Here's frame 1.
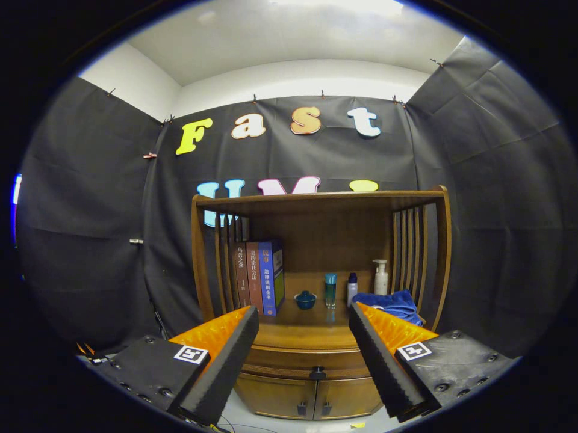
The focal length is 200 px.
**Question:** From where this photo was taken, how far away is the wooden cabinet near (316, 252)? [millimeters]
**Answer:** about 704 mm

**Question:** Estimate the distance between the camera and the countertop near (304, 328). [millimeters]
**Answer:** about 462 mm

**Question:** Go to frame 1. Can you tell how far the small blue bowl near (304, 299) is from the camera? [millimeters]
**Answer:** about 610 mm

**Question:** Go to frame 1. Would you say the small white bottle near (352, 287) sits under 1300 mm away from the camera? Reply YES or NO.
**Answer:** YES

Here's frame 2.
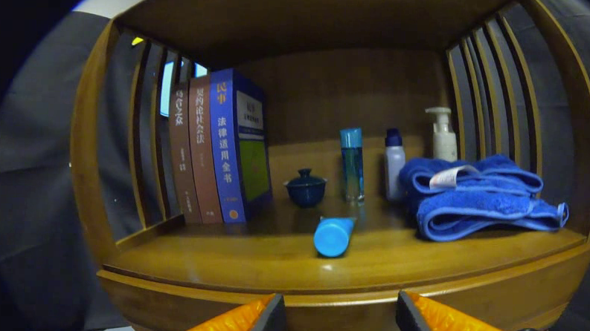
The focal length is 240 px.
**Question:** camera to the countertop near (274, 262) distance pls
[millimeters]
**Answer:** about 204 mm

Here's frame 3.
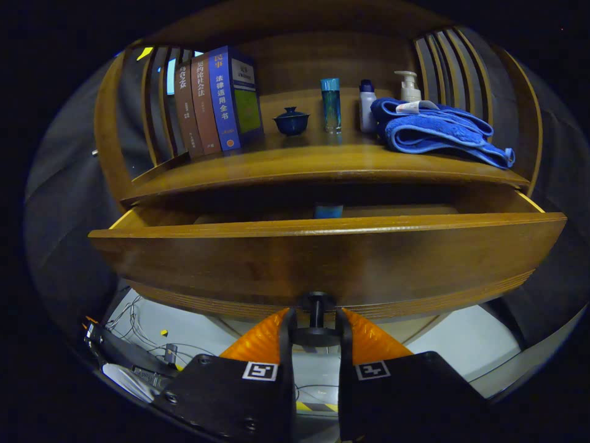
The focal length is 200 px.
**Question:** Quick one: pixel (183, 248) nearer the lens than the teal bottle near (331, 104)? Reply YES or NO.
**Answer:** YES

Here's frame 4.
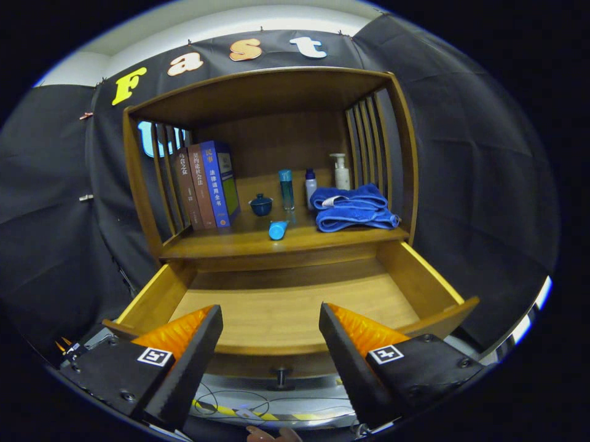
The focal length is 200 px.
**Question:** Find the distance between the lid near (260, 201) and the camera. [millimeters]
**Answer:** about 598 mm

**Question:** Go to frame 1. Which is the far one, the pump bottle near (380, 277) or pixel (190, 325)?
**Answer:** pixel (190, 325)

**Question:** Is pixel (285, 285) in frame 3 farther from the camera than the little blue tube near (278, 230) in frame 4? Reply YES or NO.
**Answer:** NO

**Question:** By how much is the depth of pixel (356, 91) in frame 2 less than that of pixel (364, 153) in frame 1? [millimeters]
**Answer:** 723 mm

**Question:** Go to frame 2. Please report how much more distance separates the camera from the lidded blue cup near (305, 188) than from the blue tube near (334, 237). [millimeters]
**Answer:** about 185 mm

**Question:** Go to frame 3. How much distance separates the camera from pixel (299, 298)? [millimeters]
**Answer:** about 126 mm

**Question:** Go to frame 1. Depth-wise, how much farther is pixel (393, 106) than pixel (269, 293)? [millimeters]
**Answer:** about 646 mm

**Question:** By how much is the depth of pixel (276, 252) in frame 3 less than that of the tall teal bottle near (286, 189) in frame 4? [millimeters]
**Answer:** 483 mm

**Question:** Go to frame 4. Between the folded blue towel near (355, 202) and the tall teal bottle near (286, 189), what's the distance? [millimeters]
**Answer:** about 238 mm

